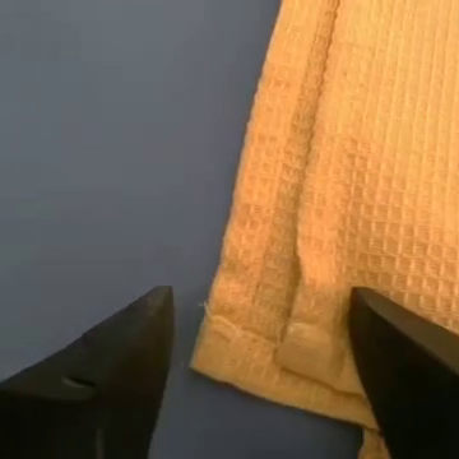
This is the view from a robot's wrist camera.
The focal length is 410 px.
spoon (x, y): Not visible
side offset from the fingertips to the towel near 429,166: Right 4.5 centimetres
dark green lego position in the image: Dark green lego not found
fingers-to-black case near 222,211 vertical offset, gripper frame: Not in frame
